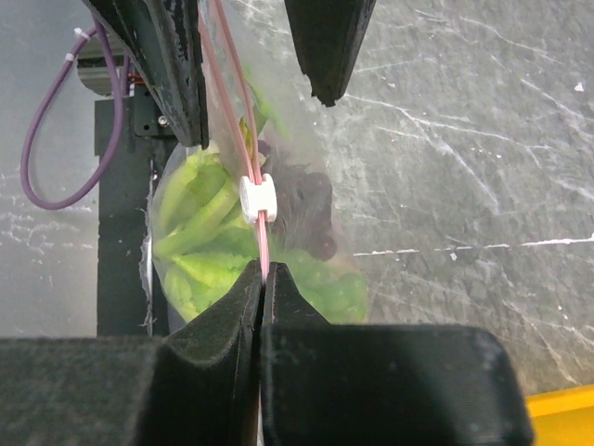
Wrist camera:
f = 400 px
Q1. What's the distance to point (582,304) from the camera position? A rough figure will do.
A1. 430 millimeters.

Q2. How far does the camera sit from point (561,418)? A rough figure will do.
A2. 406 millimeters.

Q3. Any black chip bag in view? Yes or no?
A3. No.

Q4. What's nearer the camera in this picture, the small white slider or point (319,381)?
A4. Point (319,381).

